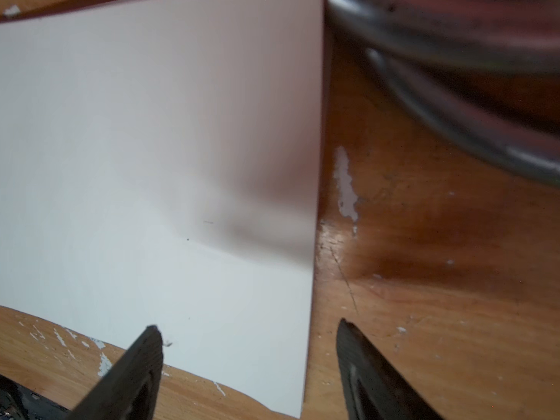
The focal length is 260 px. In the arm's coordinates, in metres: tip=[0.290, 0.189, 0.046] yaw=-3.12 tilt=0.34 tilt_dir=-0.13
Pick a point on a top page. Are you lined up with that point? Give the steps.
Top page: pixel (130, 146)
Going straight down, the gripper lands at: (274, 278)
Offset right in the picture ≈ -0.067 m
Offset up in the picture ≈ 0.056 m
Picture right, in the arm's axes = (cos(yaw), sin(yaw)) = (cos(-3.12), sin(-3.12)) = (-1.000, -0.022)
Picture up, in the arm's axes = (-sin(yaw), cos(yaw)) = (0.022, -1.000)
Move = offset right · picture right + offset up · picture up = -0.067 · (-1.000, -0.022) + 0.056 · (0.022, -1.000) = (0.068, -0.055) m
Target = tip + move = (0.290, 0.189) + (0.068, -0.055) = (0.358, 0.134) m
Length of the move = √(0.068² + (-0.055)²) = 0.087 m
Lined up (within 0.02 m)? 0.087 ≥ 0.02, so no
